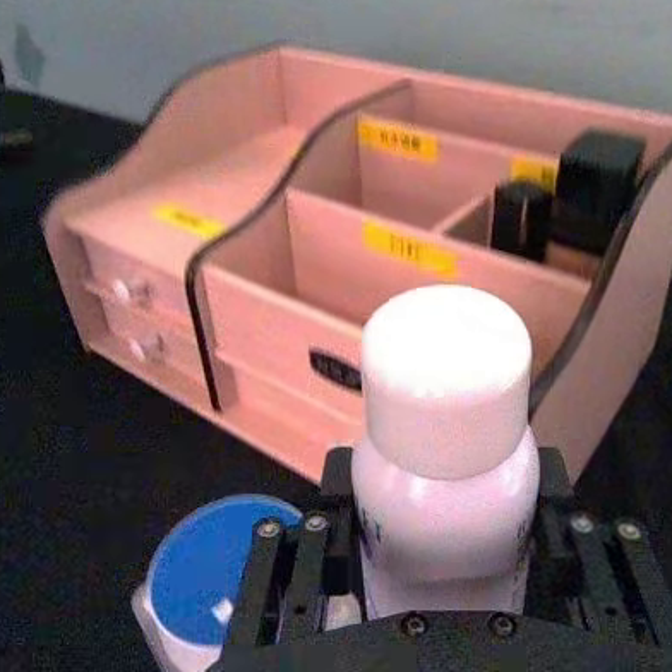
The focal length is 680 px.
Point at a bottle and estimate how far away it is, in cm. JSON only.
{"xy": [444, 465], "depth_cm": 12.6}
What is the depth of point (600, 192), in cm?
26.6
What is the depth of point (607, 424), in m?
0.341
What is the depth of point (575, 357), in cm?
24.2
